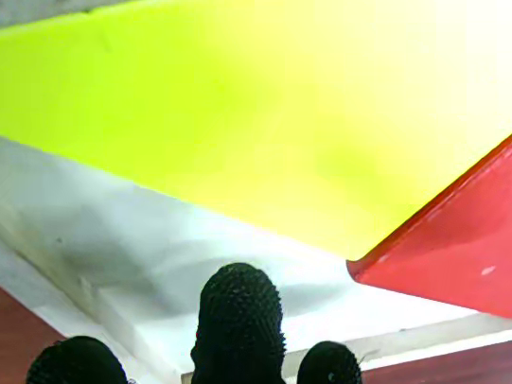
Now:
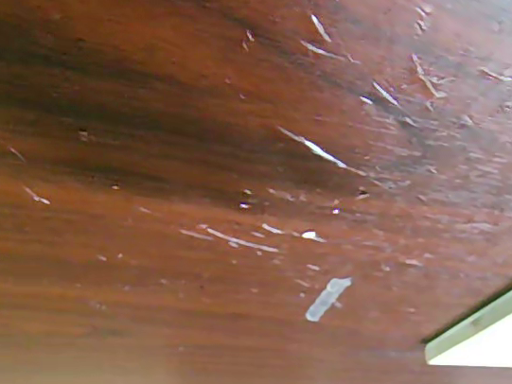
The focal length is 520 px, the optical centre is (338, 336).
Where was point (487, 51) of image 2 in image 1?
out of view
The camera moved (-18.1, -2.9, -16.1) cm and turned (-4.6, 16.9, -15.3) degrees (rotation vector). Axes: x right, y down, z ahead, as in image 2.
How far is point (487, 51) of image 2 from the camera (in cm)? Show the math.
In image 1: out of view, so can't triangulate
Depth by eye ≈ 11.6 cm
